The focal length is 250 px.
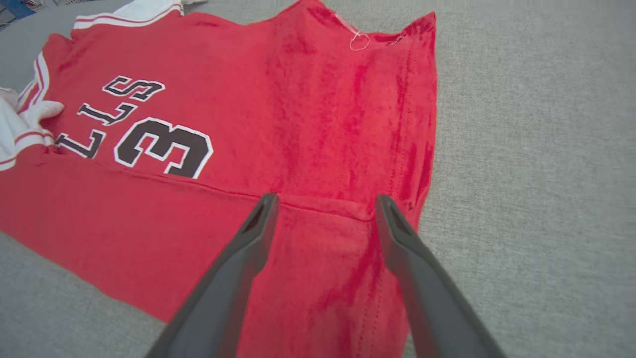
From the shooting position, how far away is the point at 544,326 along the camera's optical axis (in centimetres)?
11.0

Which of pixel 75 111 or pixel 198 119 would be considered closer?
pixel 198 119

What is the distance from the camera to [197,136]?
17.9 cm

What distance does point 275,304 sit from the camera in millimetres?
125

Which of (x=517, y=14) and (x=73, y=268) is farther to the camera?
(x=517, y=14)

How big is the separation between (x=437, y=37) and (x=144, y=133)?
0.25 meters

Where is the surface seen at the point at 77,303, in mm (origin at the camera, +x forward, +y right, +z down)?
(151, -156, 82)

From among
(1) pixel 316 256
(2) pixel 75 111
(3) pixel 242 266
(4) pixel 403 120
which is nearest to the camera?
(3) pixel 242 266

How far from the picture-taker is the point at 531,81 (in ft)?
0.55

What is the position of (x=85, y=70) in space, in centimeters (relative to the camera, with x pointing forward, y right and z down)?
(24.0, -23.8, -11.1)

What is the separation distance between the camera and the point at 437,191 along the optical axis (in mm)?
141

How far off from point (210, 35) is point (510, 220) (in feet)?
0.91

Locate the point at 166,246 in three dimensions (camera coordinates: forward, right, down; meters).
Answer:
(0.147, -0.091, 0.042)

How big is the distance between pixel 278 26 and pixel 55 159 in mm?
209

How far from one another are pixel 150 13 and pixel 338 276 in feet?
1.10

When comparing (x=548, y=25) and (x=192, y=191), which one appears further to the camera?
(x=548, y=25)

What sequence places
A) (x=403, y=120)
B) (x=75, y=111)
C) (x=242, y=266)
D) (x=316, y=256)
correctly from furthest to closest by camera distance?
(x=75, y=111) > (x=403, y=120) > (x=316, y=256) > (x=242, y=266)

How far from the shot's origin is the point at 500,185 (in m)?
0.14

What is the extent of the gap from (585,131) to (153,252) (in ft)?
0.91

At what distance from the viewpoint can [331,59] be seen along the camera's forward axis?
18.1cm

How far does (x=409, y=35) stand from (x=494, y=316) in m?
0.19

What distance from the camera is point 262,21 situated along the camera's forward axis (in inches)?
8.90

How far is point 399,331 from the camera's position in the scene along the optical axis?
0.376 ft
